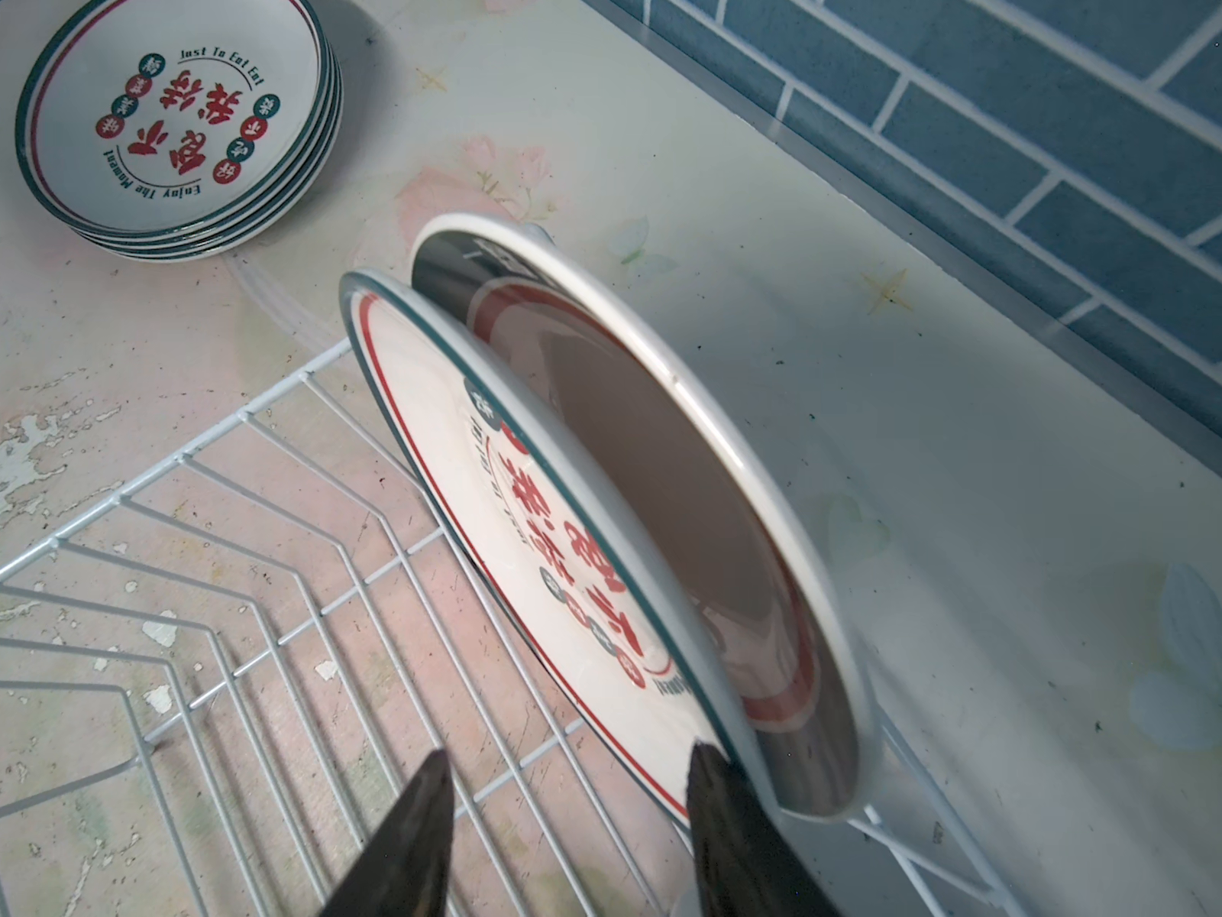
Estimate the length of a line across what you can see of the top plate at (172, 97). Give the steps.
True size ≈ 18.3 cm
Edges: (18, 118), (313, 118)
Size in the image = 313 − 18 = 295 px
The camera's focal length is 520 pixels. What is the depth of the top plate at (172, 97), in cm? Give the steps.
Distance = focal length × true size ÷ size in the image = 520 × 18.3 ÷ 295 = 32.3 cm
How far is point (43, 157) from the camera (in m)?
0.324
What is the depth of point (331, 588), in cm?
29.2
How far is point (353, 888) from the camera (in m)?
0.064
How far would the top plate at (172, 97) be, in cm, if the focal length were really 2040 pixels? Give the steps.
Distance = focal length × true size ÷ size in the image = 2040 × 18.3 ÷ 295 = 126.5 cm
